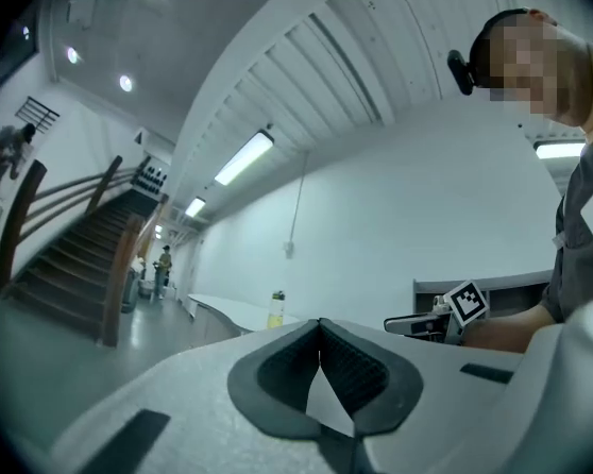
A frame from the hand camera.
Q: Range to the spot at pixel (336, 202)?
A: 1.26 m
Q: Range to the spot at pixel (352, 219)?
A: 1.10 m
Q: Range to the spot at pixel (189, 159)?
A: 2.32 m
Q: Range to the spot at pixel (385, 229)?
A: 0.90 m
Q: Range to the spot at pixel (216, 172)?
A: 2.59 m
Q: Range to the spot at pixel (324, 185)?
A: 1.44 m
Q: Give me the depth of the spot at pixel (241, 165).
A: 1.82 m
